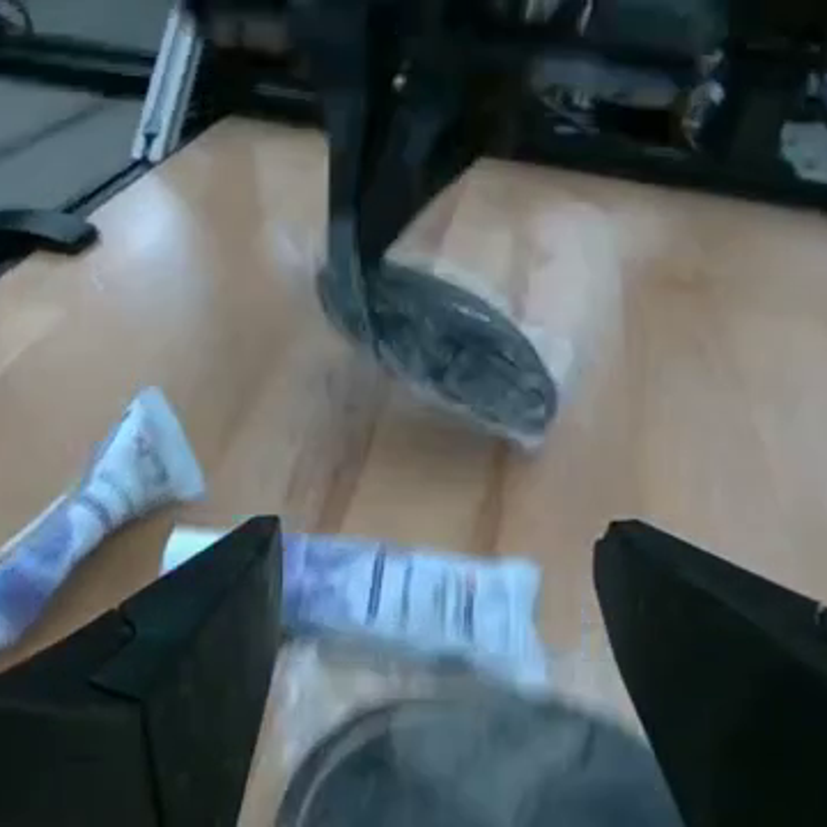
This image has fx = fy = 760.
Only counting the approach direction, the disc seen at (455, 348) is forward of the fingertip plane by 14.1 cm.
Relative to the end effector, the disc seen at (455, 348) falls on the right.
